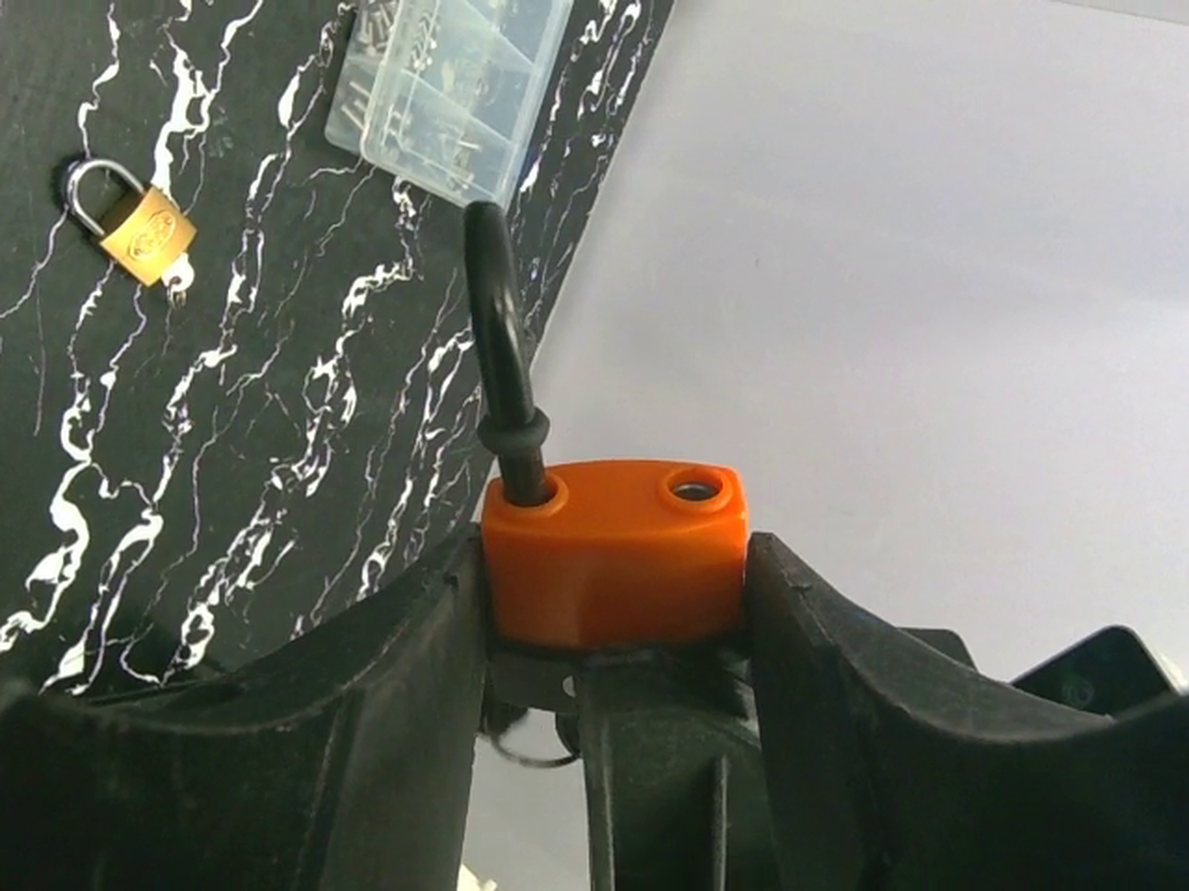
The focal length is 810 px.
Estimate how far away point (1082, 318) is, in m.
0.65
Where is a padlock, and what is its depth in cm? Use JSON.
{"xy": [143, 232], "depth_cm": 35.8}
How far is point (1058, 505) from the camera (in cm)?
63.8
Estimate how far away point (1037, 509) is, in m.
0.64
